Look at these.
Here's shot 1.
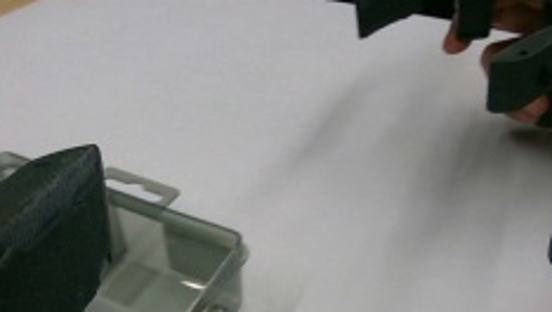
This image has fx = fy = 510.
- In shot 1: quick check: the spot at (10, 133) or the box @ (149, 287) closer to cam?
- The box @ (149, 287), by the look of it.
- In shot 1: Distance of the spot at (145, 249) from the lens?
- Maybe 23.5 cm.
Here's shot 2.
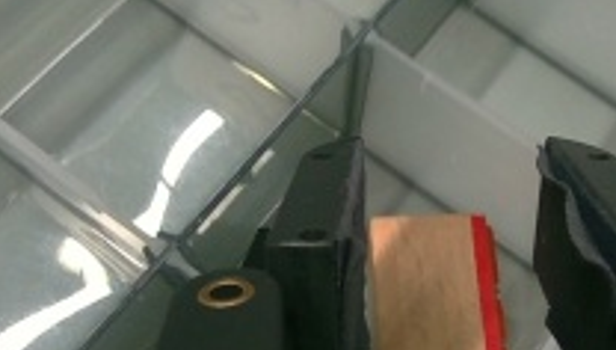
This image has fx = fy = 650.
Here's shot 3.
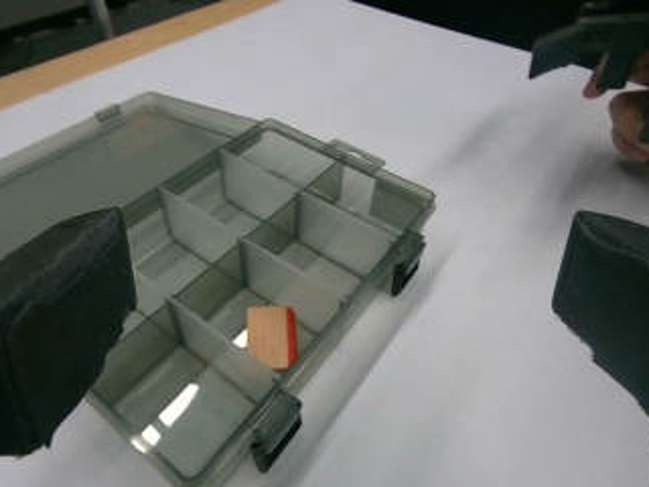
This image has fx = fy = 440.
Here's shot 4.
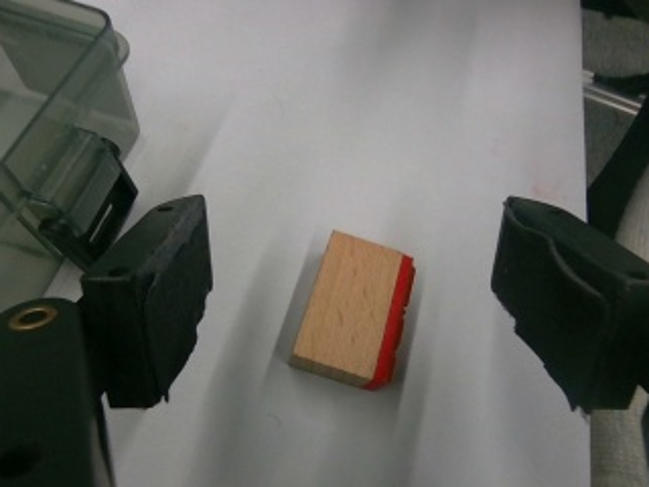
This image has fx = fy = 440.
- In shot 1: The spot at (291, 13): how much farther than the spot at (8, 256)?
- The spot at (291, 13) is 43.0 cm farther back.
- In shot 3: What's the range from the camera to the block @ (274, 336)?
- Close to 21.7 cm.
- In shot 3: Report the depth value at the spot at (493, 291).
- Its depth is about 26.7 cm.
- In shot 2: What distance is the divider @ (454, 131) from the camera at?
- Approximately 11.5 cm.
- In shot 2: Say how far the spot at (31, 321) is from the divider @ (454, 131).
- Looks like 9.0 cm.
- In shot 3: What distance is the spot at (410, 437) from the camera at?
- Its depth is about 20.3 cm.
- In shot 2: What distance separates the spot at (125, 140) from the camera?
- The depth is 14.8 cm.
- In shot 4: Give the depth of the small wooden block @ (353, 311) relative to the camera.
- The depth is 11.1 cm.
